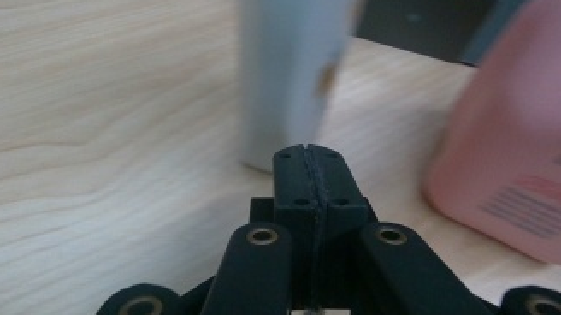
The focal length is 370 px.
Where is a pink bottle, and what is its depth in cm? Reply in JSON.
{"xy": [531, 177], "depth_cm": 11.5}
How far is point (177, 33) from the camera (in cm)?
19.9
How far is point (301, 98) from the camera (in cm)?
12.4
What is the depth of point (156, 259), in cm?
13.8
